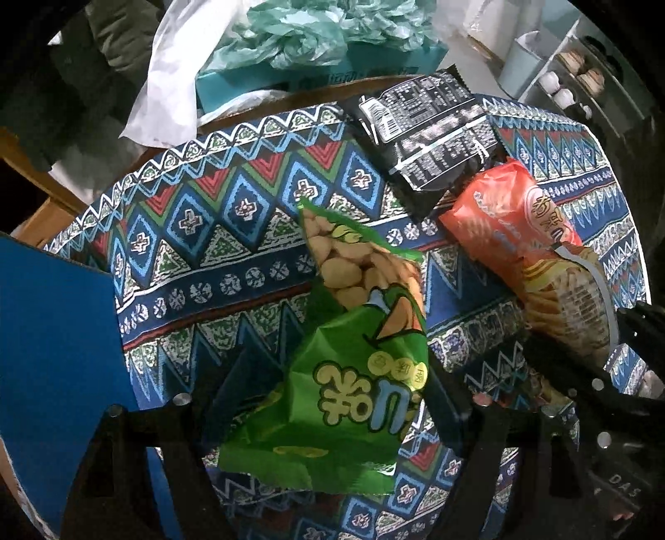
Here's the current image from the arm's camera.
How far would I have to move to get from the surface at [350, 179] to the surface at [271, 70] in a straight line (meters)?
0.159 meters
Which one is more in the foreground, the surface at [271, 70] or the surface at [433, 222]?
the surface at [433, 222]
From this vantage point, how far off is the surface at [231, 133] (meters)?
0.132 meters
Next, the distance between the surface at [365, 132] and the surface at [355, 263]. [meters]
0.087 meters
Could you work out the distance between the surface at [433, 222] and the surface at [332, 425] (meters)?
0.133 meters
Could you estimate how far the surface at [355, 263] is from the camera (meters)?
0.098 meters
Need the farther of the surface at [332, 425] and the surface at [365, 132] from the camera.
the surface at [365, 132]
